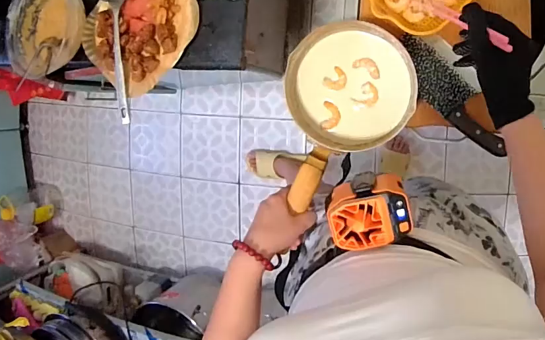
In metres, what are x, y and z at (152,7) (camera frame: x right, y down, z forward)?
(-0.232, -0.284, 0.683)

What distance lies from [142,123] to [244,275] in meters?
1.266

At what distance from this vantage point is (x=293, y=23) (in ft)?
4.036

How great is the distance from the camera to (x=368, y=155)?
1.390 m

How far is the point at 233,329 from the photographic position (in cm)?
44.9

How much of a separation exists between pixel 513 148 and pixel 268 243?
315 mm

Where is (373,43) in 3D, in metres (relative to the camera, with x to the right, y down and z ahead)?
(0.143, -0.182, 0.554)

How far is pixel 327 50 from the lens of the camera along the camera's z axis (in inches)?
22.77

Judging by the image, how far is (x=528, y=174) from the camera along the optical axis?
389mm

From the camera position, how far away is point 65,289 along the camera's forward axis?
1.494m

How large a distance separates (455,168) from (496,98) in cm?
98.8

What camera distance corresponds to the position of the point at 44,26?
76.6 cm

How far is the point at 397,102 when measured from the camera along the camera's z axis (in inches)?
22.33

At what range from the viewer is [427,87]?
0.571 meters

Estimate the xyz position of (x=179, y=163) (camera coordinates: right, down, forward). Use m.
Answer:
(-0.364, -0.016, 1.561)

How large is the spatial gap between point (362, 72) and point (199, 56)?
305 millimetres
